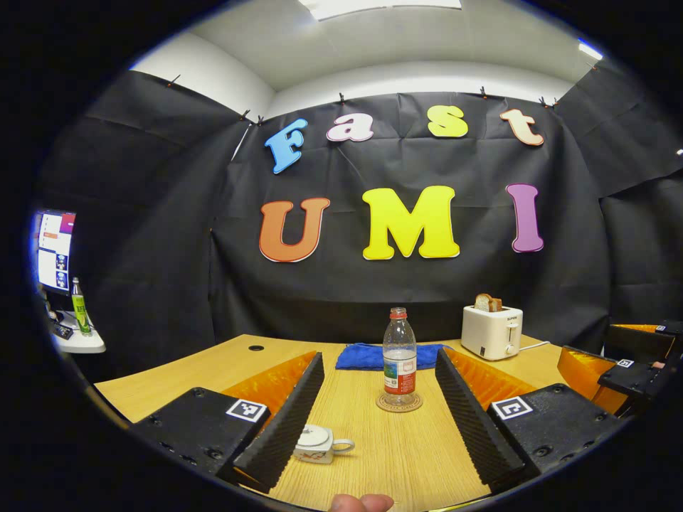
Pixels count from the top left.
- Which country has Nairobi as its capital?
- Nairobi is the capital of Kenya.
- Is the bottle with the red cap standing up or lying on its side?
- Standing upright
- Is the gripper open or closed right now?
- The gripper is open, with its two fingers well apart.
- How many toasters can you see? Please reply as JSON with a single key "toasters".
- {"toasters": 1}
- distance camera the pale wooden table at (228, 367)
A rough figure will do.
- Roughly 46cm
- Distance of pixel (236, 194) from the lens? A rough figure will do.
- Roughly 93cm
